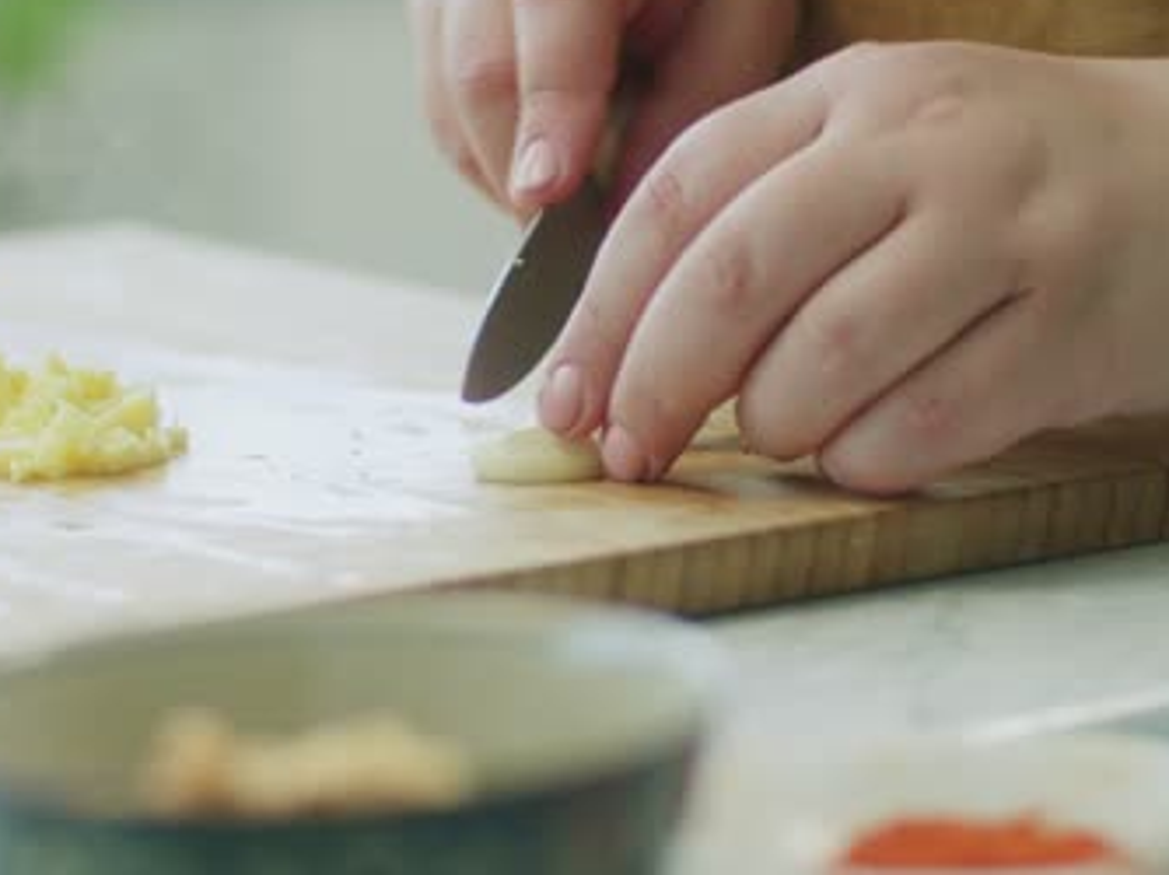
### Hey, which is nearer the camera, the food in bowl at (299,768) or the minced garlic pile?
food in bowl

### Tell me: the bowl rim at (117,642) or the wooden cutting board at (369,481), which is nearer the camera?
bowl rim

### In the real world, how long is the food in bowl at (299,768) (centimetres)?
4.2

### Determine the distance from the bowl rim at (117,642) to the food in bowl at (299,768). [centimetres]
4.6

